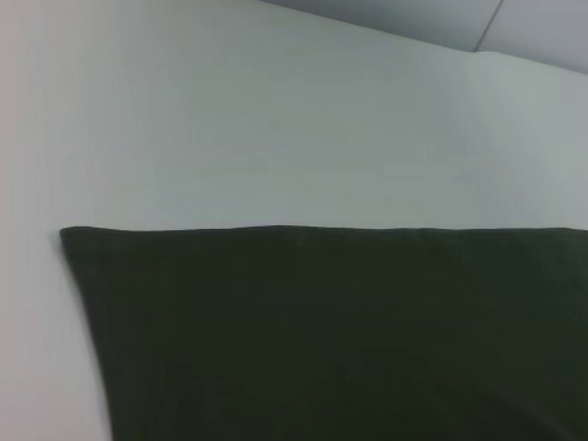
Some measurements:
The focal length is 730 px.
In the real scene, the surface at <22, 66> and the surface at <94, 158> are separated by 11 cm, point to point.
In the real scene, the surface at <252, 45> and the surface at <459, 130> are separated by 21 cm, point to point.
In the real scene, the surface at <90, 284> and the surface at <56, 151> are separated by 12 cm, point to point.
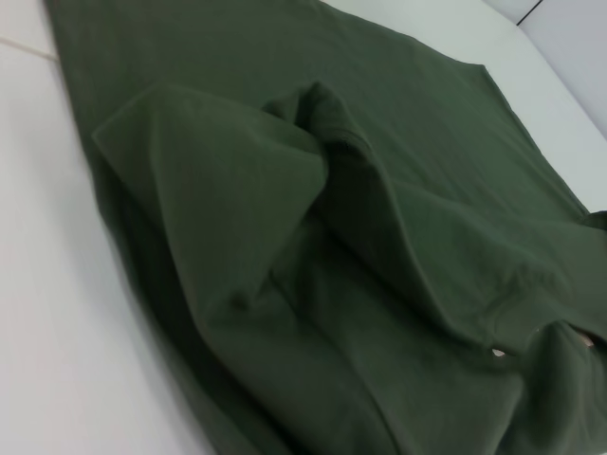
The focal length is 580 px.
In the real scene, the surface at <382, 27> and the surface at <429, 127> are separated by 14 cm, point to point.
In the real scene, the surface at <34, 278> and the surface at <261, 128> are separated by 9 cm, point to point.
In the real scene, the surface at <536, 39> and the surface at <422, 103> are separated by 66 cm, point to point.
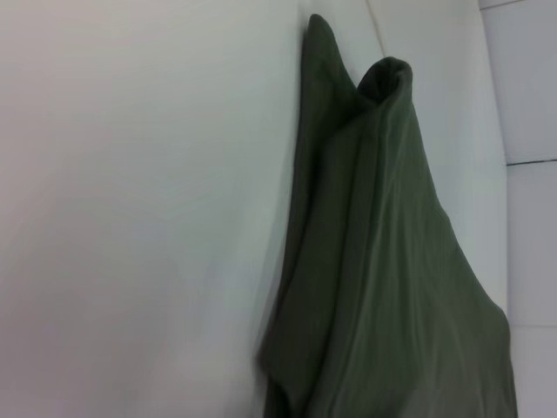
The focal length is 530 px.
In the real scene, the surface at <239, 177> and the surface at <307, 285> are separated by 5 cm, point to point.
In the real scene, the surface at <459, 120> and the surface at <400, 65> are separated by 41 cm, point to point.
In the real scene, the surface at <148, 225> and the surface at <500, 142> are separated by 108 cm, point to point.
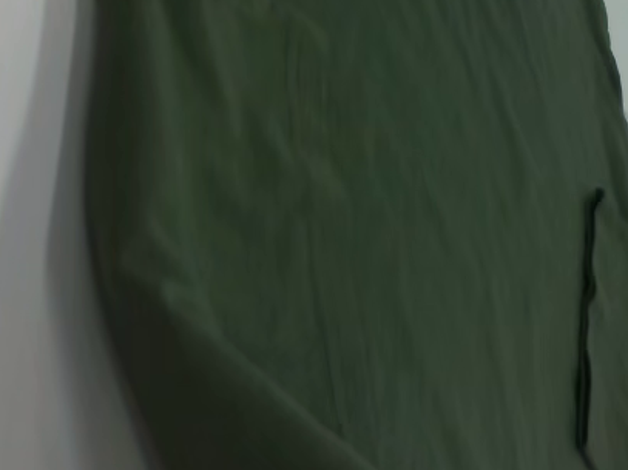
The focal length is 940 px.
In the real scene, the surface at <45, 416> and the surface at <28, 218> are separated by 4 cm, point to point.
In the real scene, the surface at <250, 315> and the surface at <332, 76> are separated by 11 cm, point to point.
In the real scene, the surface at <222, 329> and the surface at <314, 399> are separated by 4 cm, point to point.
